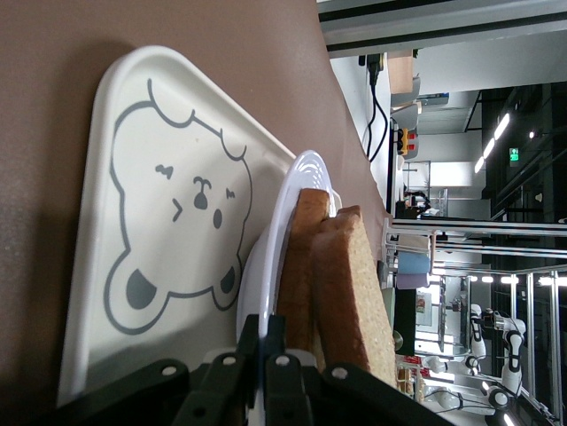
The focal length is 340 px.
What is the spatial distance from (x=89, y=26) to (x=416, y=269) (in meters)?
1.240

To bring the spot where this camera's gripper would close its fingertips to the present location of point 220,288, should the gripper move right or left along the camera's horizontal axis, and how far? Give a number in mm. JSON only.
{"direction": "left", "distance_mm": 27}

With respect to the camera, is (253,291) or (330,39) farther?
(330,39)

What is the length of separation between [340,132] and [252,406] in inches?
16.54

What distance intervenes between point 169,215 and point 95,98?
0.055 meters

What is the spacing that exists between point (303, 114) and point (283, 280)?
0.209m

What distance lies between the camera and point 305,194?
20.4cm

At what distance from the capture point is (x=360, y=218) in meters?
0.204

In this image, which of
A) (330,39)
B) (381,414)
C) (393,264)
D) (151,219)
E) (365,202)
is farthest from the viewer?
(393,264)

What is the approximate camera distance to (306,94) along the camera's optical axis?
1.102 ft

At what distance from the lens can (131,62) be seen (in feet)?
0.403

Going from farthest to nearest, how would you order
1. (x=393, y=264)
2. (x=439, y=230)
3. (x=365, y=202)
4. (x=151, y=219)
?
1. (x=439, y=230)
2. (x=393, y=264)
3. (x=365, y=202)
4. (x=151, y=219)

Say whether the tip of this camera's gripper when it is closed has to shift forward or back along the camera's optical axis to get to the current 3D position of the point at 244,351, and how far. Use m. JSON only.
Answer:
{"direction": "back", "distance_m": 0.037}

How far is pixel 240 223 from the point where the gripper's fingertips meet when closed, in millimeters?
78

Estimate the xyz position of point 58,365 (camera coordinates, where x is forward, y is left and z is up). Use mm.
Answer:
(107, 72, -47)

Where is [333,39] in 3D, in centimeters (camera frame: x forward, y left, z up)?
(31.8, -4.4, 16.5)

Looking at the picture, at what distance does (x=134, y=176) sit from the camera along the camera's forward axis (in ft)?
0.431

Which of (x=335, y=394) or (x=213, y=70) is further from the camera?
(x=213, y=70)

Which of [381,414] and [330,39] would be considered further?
[330,39]

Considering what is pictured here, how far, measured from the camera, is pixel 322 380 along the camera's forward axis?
0.111 m

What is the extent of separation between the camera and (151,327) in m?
0.142

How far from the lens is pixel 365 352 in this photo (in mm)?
136

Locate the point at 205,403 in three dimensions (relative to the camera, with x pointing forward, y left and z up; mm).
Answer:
(89, 21, -48)

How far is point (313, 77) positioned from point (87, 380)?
329 mm

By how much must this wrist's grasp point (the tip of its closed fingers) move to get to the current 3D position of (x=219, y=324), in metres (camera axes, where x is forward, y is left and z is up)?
(0.028, 0.027, 0.002)

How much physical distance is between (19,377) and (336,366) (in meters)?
0.093

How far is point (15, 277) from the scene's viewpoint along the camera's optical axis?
0.310 ft
